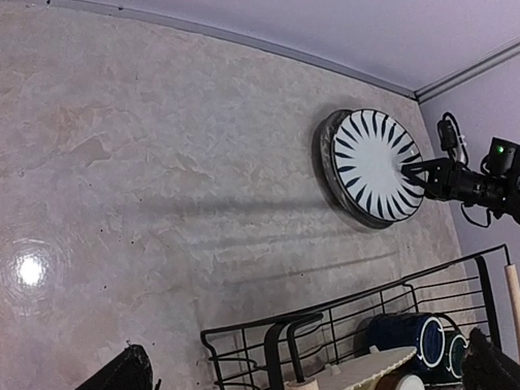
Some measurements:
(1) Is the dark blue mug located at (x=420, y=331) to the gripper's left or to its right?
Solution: Right
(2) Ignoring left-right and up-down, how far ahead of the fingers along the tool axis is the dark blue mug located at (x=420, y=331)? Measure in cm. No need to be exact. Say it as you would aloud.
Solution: Twenty-four centimetres
